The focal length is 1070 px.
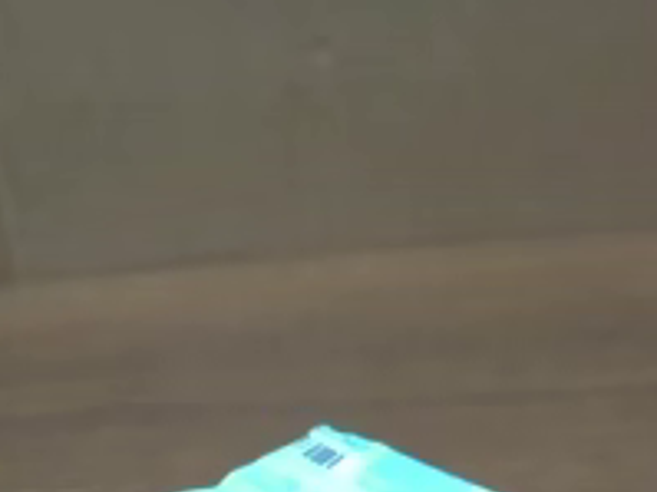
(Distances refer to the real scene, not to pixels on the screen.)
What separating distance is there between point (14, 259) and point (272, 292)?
6.41 inches

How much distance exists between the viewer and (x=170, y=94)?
0.600 metres

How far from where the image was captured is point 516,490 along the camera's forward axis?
0.420 metres

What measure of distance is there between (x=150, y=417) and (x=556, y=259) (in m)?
0.248

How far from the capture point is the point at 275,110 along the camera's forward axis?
60.6 cm

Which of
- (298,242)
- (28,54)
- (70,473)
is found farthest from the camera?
(298,242)

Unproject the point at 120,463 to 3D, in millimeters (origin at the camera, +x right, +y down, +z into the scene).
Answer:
(-89, 93, 448)

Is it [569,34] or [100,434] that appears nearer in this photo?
[100,434]

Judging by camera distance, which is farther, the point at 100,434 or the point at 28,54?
the point at 28,54

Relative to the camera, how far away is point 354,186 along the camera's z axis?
0.625 m

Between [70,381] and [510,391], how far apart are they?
0.207 metres

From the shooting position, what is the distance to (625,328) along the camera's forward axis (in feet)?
1.747

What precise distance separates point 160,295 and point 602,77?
0.871ft

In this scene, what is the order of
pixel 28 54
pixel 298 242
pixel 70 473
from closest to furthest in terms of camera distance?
pixel 70 473 < pixel 28 54 < pixel 298 242

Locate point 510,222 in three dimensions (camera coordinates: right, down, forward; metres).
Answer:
(0.100, -0.012, 0.636)

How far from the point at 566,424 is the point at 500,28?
233 millimetres

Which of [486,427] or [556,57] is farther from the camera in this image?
[556,57]

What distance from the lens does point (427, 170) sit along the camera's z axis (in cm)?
62.2

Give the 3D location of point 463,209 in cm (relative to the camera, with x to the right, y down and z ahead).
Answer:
(7.4, -2.0, 63.2)

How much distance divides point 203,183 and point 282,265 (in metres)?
0.066

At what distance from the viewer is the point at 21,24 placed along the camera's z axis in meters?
0.582

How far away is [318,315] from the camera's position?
0.567 metres

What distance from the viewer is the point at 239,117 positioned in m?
0.607
